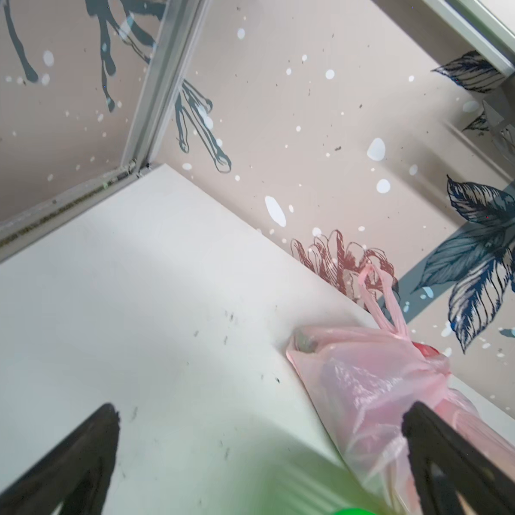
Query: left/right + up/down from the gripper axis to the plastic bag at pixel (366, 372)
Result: 4.9 inches to the right, 7.0 inches down
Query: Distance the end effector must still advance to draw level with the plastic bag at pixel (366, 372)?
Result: 6.9 inches
